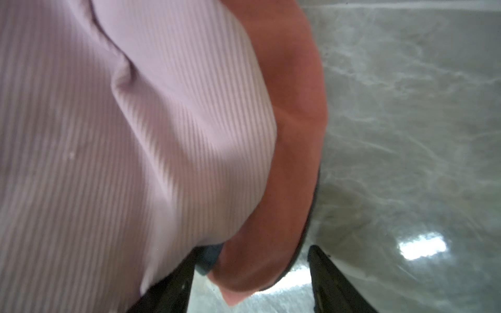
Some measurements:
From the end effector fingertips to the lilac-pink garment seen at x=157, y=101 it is 8 cm.
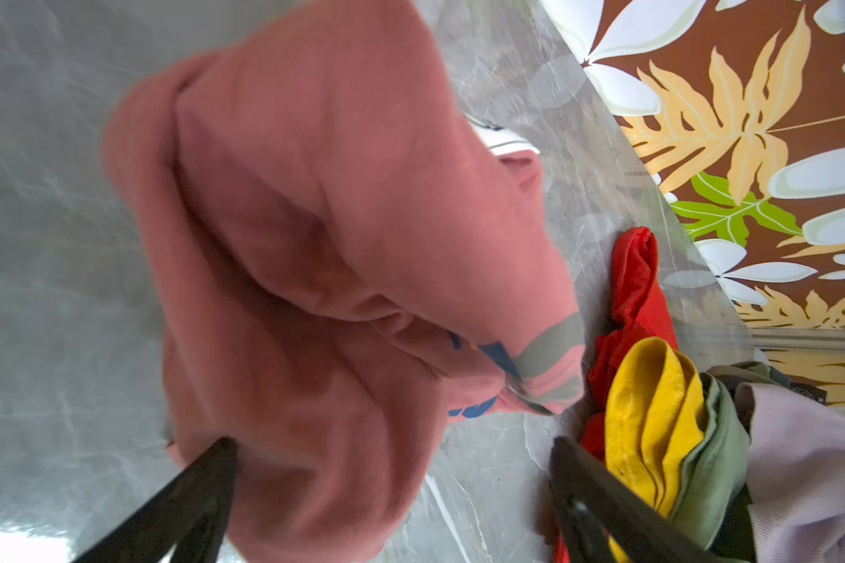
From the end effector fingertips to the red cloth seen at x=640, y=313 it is 31 cm.
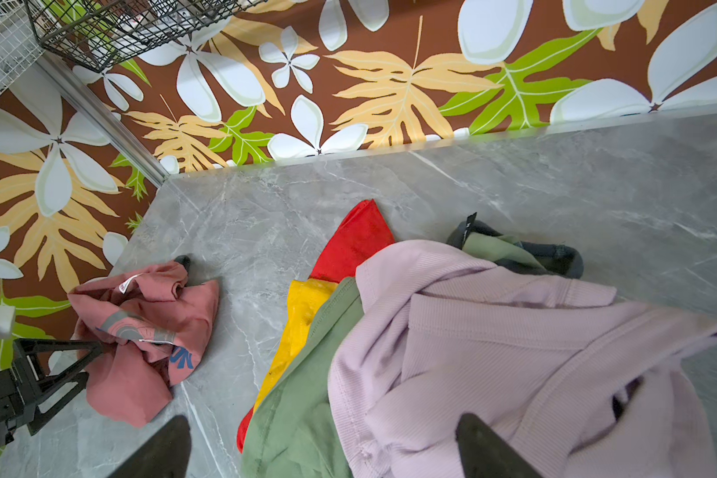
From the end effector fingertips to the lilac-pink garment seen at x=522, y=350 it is 15 cm.
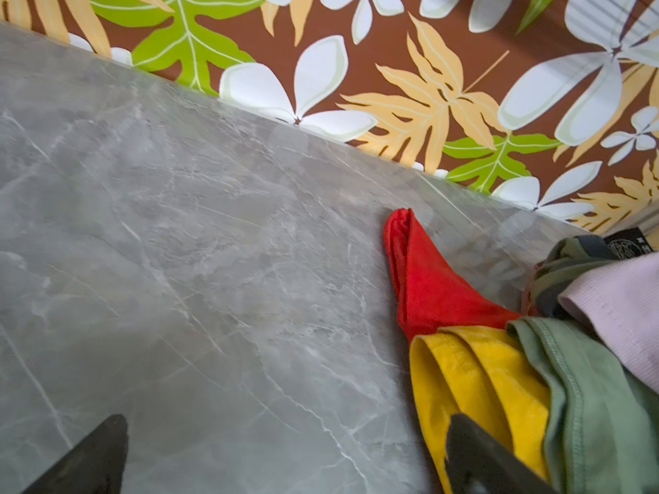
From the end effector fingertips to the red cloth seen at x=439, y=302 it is 25 cm.
